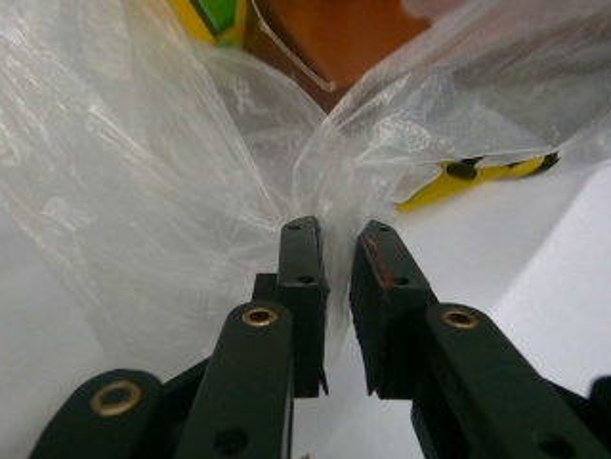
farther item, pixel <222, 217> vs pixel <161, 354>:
pixel <222, 217>
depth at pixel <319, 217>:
11.7 centimetres
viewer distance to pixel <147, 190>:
13.5 centimetres
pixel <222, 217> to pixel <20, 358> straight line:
6.8 centimetres
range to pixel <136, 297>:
11.0 centimetres
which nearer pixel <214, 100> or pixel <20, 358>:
pixel <20, 358>
